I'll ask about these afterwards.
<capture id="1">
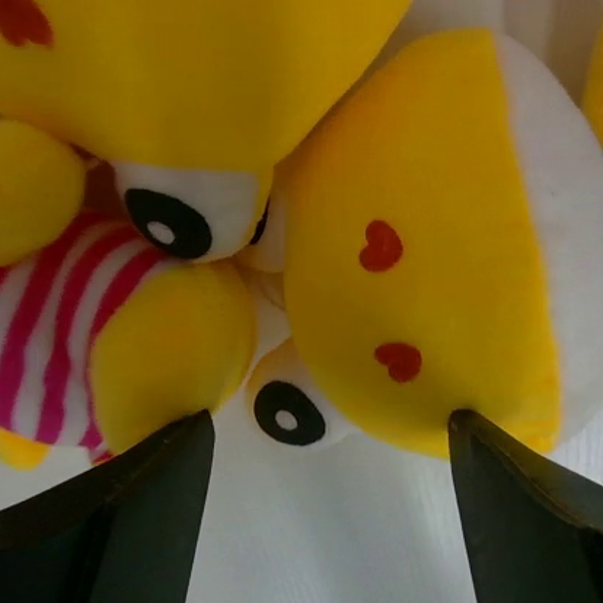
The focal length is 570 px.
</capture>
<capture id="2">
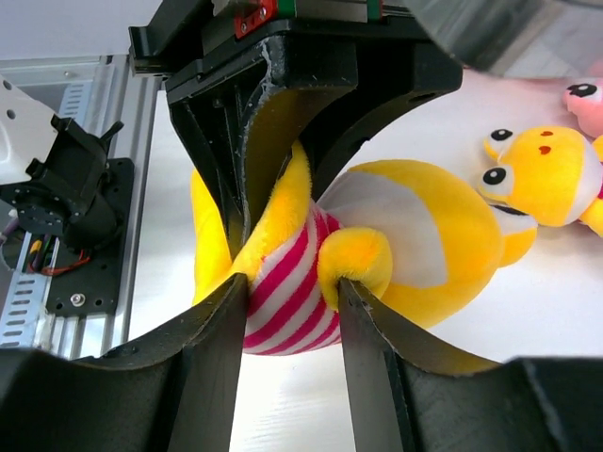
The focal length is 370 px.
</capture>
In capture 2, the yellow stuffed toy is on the right.
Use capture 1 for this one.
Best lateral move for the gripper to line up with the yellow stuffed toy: left.
